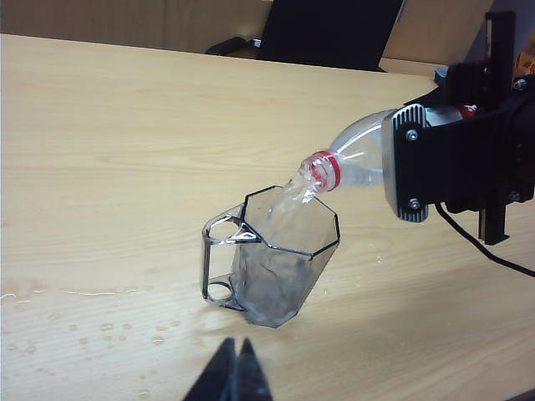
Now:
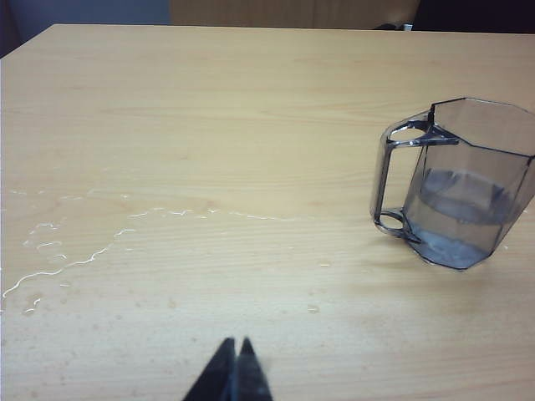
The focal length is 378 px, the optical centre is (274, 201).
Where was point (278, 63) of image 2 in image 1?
[120, 93]
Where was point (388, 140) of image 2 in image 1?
[207, 235]
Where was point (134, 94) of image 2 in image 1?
out of view
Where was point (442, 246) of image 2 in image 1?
[260, 311]
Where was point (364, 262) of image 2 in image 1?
[195, 332]
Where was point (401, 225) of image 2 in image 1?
[229, 293]
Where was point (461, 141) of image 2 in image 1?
[262, 241]
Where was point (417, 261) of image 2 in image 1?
[242, 322]
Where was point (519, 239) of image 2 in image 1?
[323, 288]
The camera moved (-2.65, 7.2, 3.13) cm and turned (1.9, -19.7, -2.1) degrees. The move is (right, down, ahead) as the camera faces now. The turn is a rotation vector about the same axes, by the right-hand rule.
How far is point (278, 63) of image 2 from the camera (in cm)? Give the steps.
Match in image 1: (120, 93)
Lens distortion: small
Corrected for the turn = (120, 93) rotated by (-1.9, 19.7, 2.1) degrees = (262, 111)
Disparity in y = 111 - 63 = 48 px
Pixels from centre = 111 - 201 = -90 px
Depth = (focal length * move down - pixels from centre * move ahead) / disparity = (378 * 7.2 - (-90) * 3.13) / 48 = (2721.6 - (-281.7)) / 48 = 3003.3 / 48 = 62.6 cm
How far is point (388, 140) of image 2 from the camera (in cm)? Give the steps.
Match in image 1: (207, 235)
Lens distortion: small
Corrected for the turn = (207, 235) rotated by (-1.9, 19.7, 2.1) degrees = (337, 248)
Disparity in y = 248 - 140 = 108 px
Pixels from centre = 248 - 201 = 47 px
Depth = (focal length * move down - pixels from centre * move ahead) / disparity = (378 * 7.2 - 47 * 3.13) / 108 = (2721.6 - 147.11) / 108 = 2574.49 / 108 = 23.8 cm
